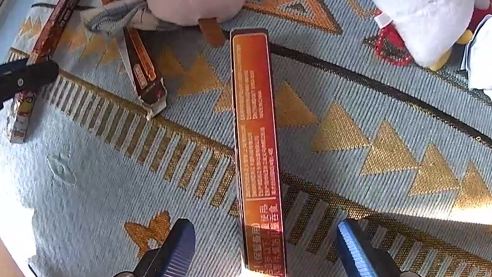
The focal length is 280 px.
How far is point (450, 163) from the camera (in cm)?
11.2
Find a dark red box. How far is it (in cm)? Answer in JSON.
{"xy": [51, 38], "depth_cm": 17.3}
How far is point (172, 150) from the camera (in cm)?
14.3
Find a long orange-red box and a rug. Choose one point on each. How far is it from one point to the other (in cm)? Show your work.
Long orange-red box: at (259, 140), depth: about 11.4 cm
Rug: at (395, 149), depth: about 11.9 cm
Gap in the image plane: about 6.4 cm
Depth gap = 11.9 - 11.4 = 0.5 cm
Total distance = sqrt(gap in the image plane^2 + depth gap^2) = sqrt(6.4^2 + 0.5^2) = 6.4 cm
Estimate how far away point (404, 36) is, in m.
0.097
